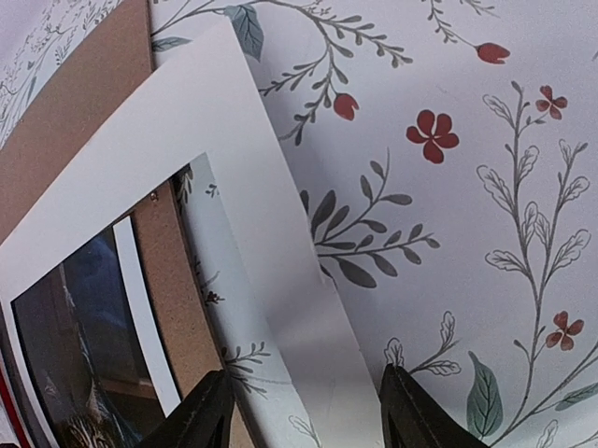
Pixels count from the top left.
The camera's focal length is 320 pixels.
<question>How much should the end effector move right or left, up or down, and forward or back to get to the brown board at (108, 65)?</question>
<answer>0.113 m left, 0.107 m up and 0.111 m forward, relative to the hand.</answer>
<question>Say whether the white strip at (142, 313) is left of the gripper.</question>
<answer>Yes</answer>
<question>After a 0.05 m push forward along its pointing axis, is the end effector still shy of the white strip at (142, 313)?</question>
<answer>No</answer>
